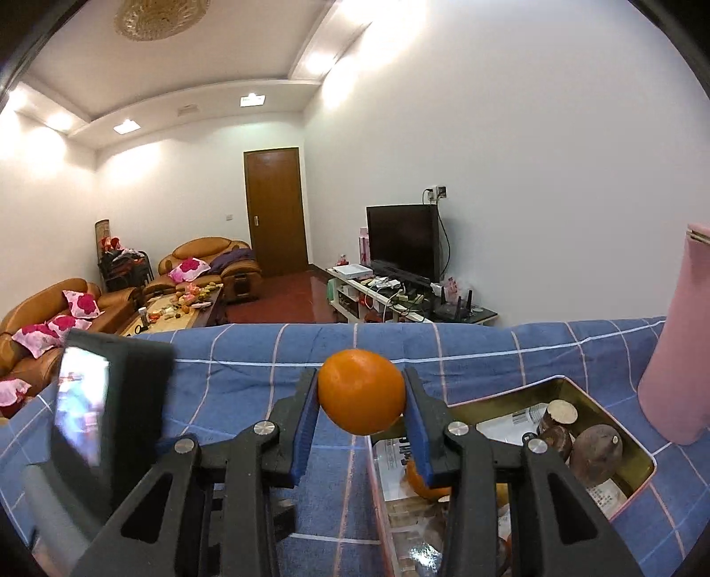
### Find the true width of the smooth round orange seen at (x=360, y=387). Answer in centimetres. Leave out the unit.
3.5

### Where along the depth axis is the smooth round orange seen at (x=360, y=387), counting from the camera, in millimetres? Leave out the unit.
100

